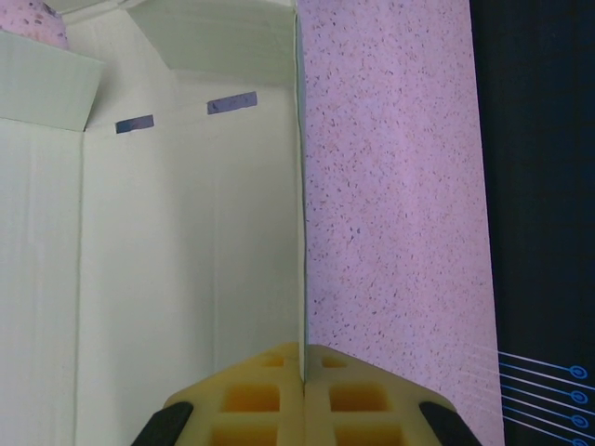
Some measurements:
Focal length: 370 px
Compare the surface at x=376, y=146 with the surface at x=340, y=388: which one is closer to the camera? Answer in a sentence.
Of the surface at x=376, y=146 and the surface at x=340, y=388, nearest the camera position is the surface at x=340, y=388.

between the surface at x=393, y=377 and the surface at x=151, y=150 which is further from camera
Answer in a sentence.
Comparing the surface at x=151, y=150 and the surface at x=393, y=377, the more distant object is the surface at x=151, y=150.

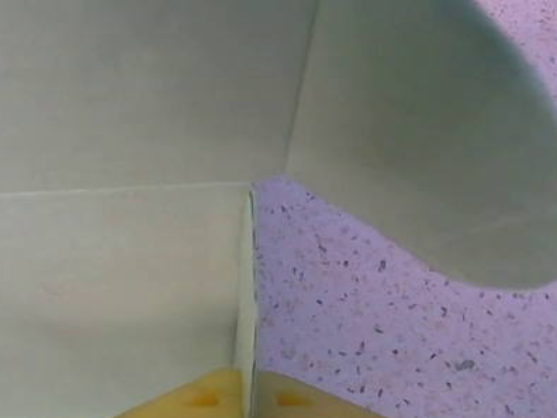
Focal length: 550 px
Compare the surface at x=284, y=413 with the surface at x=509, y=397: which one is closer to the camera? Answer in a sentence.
Of the surface at x=284, y=413 and the surface at x=509, y=397, nearest the camera position is the surface at x=284, y=413.

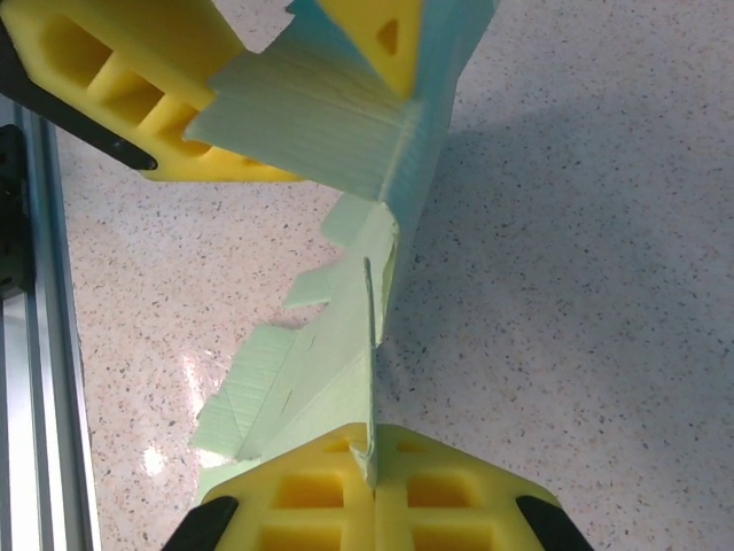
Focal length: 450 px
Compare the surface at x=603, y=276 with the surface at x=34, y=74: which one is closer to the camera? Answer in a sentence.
Of the surface at x=603, y=276 and the surface at x=34, y=74, nearest the camera position is the surface at x=34, y=74.

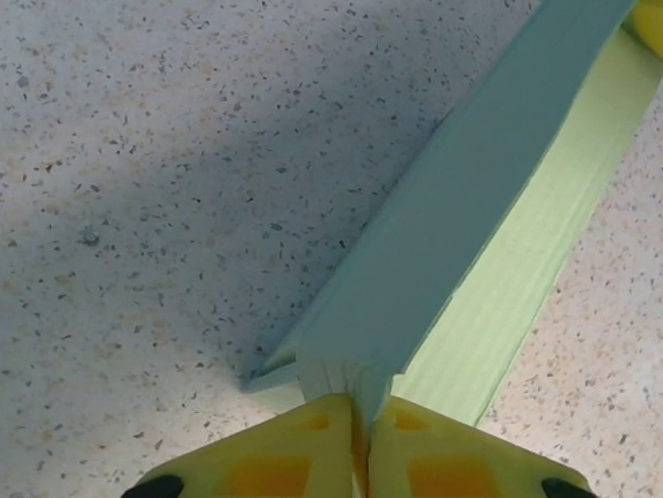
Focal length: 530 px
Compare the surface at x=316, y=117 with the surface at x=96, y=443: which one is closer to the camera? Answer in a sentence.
Of the surface at x=316, y=117 and the surface at x=96, y=443, nearest the camera position is the surface at x=96, y=443.

